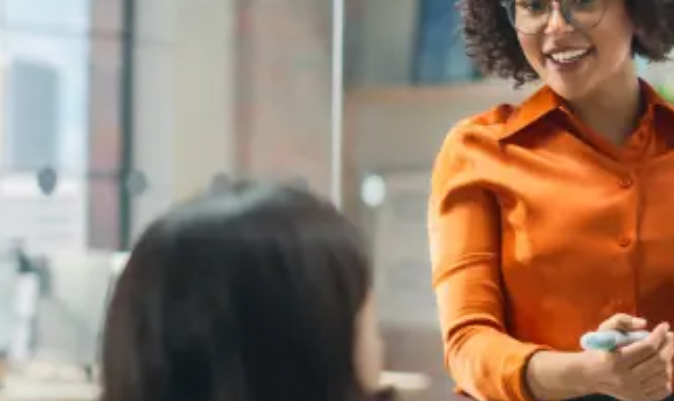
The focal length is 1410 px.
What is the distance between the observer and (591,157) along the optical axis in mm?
1464

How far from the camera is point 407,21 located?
1.74 metres

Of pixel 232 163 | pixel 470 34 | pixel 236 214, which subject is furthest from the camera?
pixel 470 34

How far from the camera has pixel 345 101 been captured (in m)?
1.66

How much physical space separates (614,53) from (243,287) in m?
0.80

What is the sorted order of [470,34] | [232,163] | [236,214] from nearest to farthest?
[236,214], [232,163], [470,34]

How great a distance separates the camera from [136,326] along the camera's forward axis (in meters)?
0.74

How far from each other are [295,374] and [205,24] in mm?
911

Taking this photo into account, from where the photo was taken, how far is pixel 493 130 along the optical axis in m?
1.49

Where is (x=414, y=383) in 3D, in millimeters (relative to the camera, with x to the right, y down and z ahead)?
(65, 154, 1184)

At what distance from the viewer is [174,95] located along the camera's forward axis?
65.1 inches

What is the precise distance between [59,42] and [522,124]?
0.64 meters

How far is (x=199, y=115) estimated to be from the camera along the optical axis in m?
1.62

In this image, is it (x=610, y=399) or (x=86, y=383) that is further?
(x=610, y=399)

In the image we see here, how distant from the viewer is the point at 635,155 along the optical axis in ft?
4.78

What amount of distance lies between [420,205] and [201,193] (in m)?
0.82

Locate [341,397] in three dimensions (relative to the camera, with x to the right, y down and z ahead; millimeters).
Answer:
(2, 108, 768)

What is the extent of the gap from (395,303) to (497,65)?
1.50 feet

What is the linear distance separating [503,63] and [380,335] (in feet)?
2.63

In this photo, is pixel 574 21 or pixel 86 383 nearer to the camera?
pixel 86 383

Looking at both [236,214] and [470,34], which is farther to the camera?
[470,34]

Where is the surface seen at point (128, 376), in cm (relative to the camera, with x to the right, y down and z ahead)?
(-11, 9, 74)

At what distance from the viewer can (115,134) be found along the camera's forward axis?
1794 millimetres
